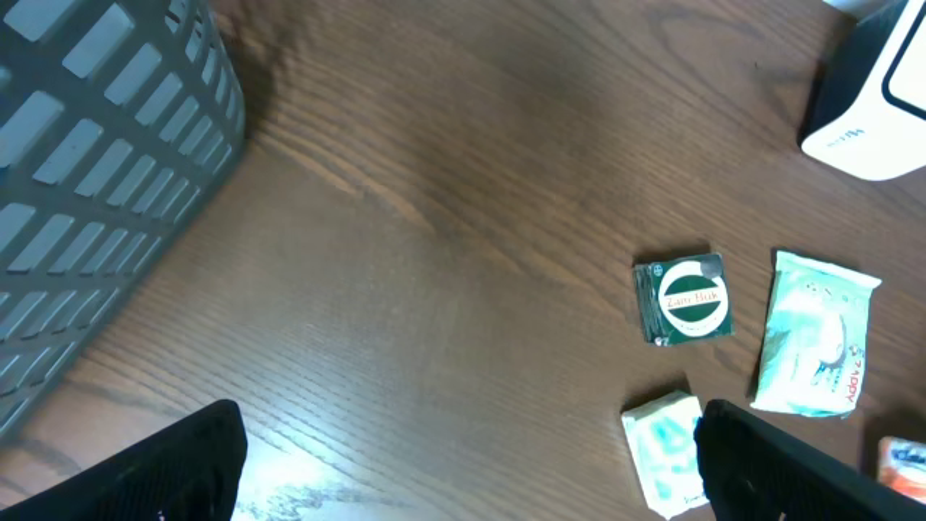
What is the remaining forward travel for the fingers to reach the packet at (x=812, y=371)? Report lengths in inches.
Close to 8.3 inches.
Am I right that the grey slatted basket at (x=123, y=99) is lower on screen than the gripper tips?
No.
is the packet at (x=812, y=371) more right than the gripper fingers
Yes
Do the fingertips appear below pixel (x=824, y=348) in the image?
Yes.
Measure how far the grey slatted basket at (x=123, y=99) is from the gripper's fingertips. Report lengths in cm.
Distance is 17.6 centimetres.
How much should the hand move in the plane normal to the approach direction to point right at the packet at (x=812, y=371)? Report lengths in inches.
It's 10.3 inches to the right and 6.2 inches down.
